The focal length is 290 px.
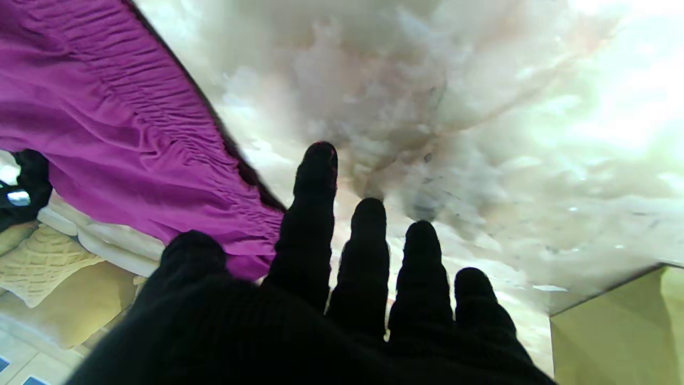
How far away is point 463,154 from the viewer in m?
0.12

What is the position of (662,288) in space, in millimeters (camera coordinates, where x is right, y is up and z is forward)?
(146, -46, 131)

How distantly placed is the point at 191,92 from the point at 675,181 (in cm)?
20.7

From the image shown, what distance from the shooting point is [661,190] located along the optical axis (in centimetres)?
10.6

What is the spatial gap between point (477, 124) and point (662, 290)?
0.394ft

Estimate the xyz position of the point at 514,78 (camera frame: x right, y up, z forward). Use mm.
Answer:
(55, 36, 94)

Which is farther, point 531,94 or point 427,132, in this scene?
point 427,132

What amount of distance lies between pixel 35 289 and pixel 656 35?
1184 mm

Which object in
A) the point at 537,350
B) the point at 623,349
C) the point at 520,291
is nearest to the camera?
the point at 623,349

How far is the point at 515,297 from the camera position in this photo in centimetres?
20.8

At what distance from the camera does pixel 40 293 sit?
2.536ft

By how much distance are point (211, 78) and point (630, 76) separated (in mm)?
160

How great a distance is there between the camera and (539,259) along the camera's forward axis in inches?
6.53

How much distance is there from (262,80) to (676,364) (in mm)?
212

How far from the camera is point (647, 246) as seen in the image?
0.13m

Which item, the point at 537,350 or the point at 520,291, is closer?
the point at 520,291

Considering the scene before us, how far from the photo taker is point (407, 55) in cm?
10.0

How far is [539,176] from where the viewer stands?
0.12m

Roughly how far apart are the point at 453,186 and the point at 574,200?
4.9 centimetres

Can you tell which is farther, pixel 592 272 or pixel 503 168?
pixel 592 272

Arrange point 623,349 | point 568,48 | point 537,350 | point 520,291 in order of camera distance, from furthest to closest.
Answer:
point 537,350 → point 520,291 → point 623,349 → point 568,48

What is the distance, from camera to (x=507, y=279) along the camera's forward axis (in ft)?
0.64

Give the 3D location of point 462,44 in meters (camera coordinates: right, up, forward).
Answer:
(0.037, 0.045, 0.092)
